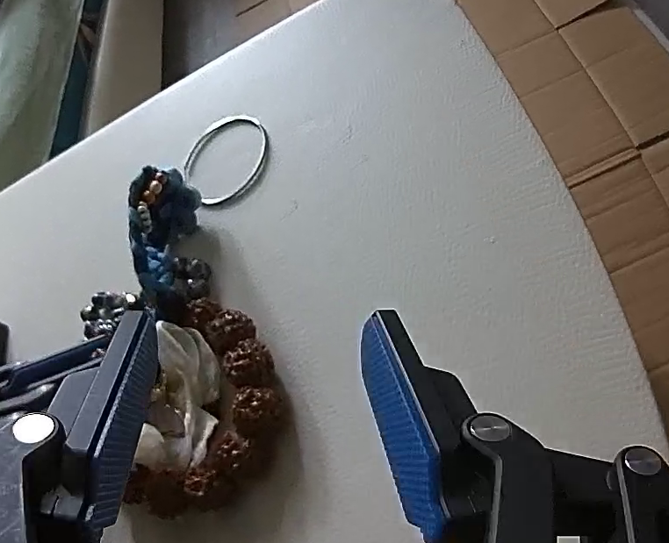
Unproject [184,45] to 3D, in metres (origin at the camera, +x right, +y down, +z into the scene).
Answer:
(-0.343, -0.525, 1.146)

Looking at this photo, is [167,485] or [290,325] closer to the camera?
[167,485]

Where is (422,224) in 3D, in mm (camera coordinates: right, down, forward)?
(34, -17, 203)

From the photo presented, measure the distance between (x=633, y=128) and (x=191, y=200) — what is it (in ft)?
2.016

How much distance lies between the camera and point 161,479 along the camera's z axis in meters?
0.186

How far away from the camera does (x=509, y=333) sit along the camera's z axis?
17.2cm

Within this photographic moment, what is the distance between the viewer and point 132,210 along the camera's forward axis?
235mm

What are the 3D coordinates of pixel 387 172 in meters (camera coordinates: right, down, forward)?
(0.022, -0.040, 0.219)

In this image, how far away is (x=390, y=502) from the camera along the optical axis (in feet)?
0.553

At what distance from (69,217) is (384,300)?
21.6 cm

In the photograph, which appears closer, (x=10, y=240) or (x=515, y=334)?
(x=515, y=334)

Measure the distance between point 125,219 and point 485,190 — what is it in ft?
0.633

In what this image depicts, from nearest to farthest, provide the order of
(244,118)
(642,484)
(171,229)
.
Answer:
(642,484), (171,229), (244,118)

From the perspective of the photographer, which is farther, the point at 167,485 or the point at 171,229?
the point at 171,229

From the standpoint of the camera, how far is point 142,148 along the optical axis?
0.302 meters

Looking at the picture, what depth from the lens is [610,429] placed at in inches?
5.71

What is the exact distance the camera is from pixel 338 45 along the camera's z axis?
261 millimetres

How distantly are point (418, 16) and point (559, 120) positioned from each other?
1.698 feet

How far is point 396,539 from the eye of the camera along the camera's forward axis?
0.162 metres

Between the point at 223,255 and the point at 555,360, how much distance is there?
150 mm

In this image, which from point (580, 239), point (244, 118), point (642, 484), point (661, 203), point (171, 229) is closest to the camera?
point (642, 484)

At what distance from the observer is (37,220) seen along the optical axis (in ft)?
1.066

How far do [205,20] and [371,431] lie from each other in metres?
1.212
